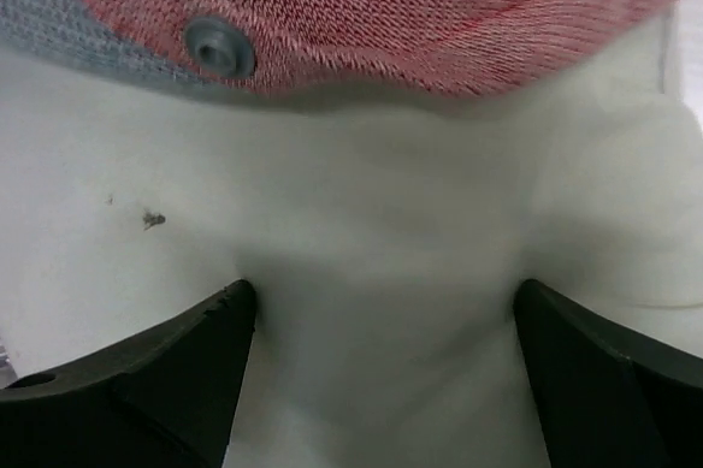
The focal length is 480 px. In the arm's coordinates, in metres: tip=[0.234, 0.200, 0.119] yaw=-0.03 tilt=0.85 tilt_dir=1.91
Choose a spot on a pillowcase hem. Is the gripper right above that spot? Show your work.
Pillowcase hem: pixel (385, 190)
Where the gripper would land: (384, 291)
Error right in the picture: about 0.004 m
Error up in the picture: about 0.031 m
Picture right, in the arm's axes = (cos(yaw), sin(yaw)) = (cos(-0.03), sin(-0.03)) = (1.000, -0.030)
Picture up, in the arm's axes = (-sin(yaw), cos(yaw)) = (0.030, 1.000)
Move = error right * picture right + error up * picture up = 0.004 * (1.000, -0.030) + 0.031 * (0.030, 1.000) = (0.005, 0.031) m
Target = tip + move = (0.234, 0.200) + (0.005, 0.031) = (0.239, 0.231) m
Distance to move = sqrt(0.005^2 + 0.031^2) = 0.031 m
Lined up (within 0.02 m)? 0.031 >= 0.02, so no
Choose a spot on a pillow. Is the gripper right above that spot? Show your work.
Pillow: pixel (385, 384)
Where the gripper would land: (384, 291)
Error right in the picture: about 0.004 m
Error up in the picture: about -0.026 m
Picture right, in the arm's axes = (cos(yaw), sin(yaw)) = (cos(-0.03), sin(-0.03)) = (1.000, -0.030)
Picture up, in the arm's axes = (-sin(yaw), cos(yaw)) = (0.030, 1.000)
Move = error right * picture right + error up * picture up = 0.004 * (1.000, -0.030) + (-0.026) * (0.030, 1.000) = (0.003, -0.026) m
Target = tip + move = (0.234, 0.200) + (0.003, -0.026) = (0.237, 0.174) m
Distance to move = sqrt(0.003^2 + (-0.026)^2) = 0.026 m
Lined up (within 0.02 m)? 0.026 >= 0.02, so no
